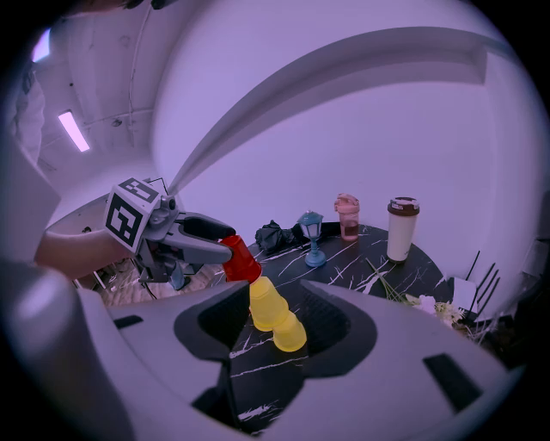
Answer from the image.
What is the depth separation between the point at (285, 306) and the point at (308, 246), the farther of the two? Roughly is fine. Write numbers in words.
thirty-three centimetres
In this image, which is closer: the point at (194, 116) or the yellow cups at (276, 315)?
the yellow cups at (276, 315)
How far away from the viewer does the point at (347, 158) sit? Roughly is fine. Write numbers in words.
fifty-one centimetres
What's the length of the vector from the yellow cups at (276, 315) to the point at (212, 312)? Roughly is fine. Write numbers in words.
eighteen centimetres
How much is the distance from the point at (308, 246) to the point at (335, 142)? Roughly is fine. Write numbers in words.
forty-nine centimetres
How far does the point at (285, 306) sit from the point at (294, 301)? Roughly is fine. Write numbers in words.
twelve centimetres
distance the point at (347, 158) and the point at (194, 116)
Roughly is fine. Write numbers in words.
one hundred seventeen centimetres
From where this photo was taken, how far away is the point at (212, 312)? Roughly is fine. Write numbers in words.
six centimetres
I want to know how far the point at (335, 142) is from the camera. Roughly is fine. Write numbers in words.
fifty-two centimetres
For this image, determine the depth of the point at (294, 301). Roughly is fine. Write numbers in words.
thirty-one centimetres
